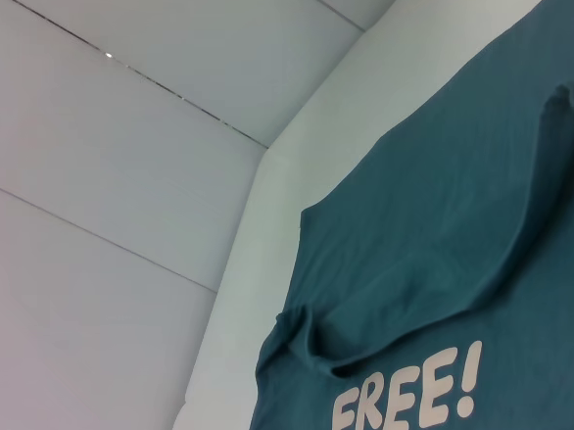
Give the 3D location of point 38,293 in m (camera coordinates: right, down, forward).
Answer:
(-0.400, 0.127, 0.969)

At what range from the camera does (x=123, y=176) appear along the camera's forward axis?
1144 millimetres

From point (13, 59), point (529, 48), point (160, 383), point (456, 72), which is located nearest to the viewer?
point (529, 48)

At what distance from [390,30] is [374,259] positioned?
490 millimetres

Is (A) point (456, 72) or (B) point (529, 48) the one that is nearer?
(B) point (529, 48)

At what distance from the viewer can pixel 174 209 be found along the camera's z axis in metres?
1.17

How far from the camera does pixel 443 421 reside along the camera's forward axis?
385 millimetres

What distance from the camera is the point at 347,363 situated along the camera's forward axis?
518 mm

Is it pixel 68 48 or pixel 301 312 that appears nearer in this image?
pixel 301 312

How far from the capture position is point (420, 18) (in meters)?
0.84

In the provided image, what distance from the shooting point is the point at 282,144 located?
1.25 metres

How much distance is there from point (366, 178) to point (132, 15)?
0.69 meters

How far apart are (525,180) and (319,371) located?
26.6 cm

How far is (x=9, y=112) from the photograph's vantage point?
1.09 m

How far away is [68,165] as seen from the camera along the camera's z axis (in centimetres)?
109.8

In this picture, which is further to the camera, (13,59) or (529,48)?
(13,59)

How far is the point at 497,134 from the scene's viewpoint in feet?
1.64

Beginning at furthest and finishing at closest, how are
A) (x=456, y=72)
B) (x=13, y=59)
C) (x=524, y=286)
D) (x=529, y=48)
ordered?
(x=13, y=59) > (x=456, y=72) > (x=529, y=48) > (x=524, y=286)

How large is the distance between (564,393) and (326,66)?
93.4 centimetres

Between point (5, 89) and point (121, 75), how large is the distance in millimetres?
228

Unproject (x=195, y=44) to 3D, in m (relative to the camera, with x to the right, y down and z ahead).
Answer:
(-0.181, -0.337, 1.184)

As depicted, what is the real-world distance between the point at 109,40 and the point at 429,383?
1033 mm

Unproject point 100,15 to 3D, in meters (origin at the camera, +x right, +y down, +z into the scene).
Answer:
(-0.364, -0.390, 1.175)
